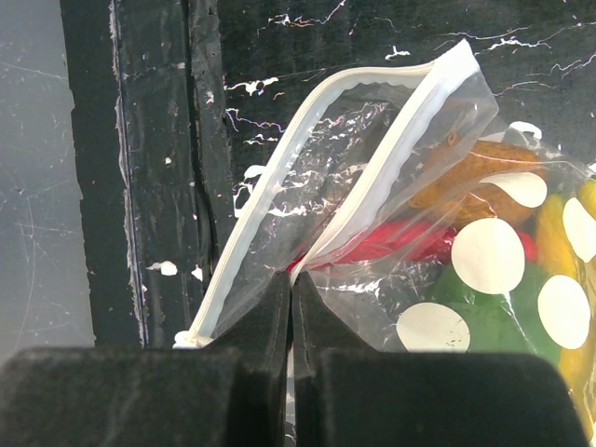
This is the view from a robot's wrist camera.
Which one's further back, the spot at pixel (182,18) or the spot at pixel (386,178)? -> the spot at pixel (182,18)
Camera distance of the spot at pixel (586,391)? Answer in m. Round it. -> ~0.16 m
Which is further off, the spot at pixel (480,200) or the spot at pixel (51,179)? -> the spot at pixel (51,179)
